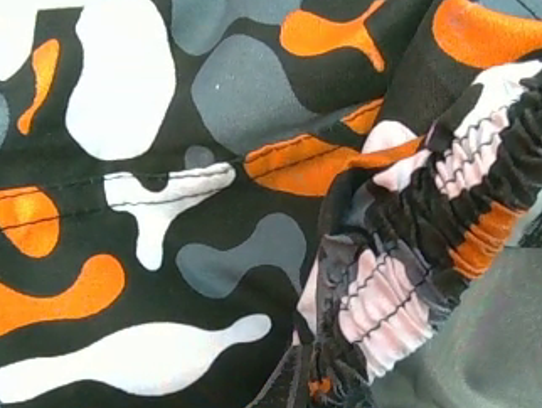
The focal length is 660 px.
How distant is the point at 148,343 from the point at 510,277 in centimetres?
8.7

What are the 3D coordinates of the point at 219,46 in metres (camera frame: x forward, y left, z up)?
(0.168, 0.012, 0.038)

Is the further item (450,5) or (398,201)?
(450,5)

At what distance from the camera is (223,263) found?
17.0 cm

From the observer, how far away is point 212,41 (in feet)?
0.56

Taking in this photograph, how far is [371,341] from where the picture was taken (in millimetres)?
102

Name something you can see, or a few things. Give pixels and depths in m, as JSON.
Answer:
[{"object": "shorts", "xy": [123, 265], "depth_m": 0.165}]

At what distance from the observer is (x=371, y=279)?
0.10 metres

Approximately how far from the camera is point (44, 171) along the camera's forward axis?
0.16 meters

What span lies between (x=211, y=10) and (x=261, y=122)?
0.03 m

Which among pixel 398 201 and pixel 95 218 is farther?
pixel 95 218

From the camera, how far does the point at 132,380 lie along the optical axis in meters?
0.16

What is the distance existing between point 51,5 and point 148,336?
0.08 metres

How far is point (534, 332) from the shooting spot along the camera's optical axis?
140mm

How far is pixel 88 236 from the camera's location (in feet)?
0.54

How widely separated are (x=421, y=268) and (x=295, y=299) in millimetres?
76

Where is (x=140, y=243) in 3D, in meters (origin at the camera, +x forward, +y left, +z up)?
(0.168, 0.032, -0.010)
